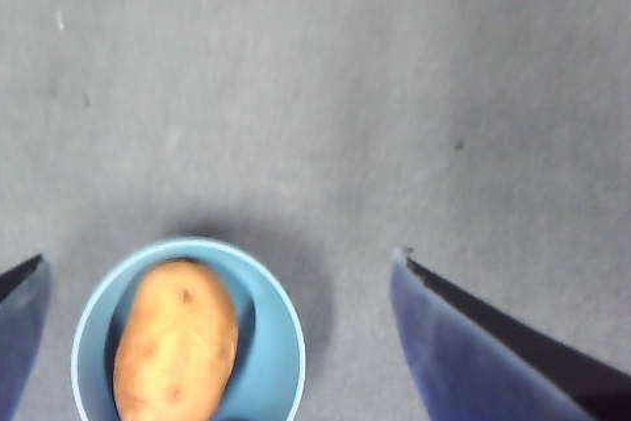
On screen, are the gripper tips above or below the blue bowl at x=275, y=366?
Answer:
above
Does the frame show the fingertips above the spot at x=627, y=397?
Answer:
yes
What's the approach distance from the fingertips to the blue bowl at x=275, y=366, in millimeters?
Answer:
144 millimeters
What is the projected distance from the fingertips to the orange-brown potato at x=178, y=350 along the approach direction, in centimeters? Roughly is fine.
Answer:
13 centimeters
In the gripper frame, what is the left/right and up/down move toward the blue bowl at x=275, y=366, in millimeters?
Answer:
right 26 millimeters; down 152 millimeters
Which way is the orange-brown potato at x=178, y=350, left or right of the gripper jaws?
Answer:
left
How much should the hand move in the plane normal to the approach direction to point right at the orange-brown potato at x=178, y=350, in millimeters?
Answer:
left 25 millimeters; down 126 millimeters
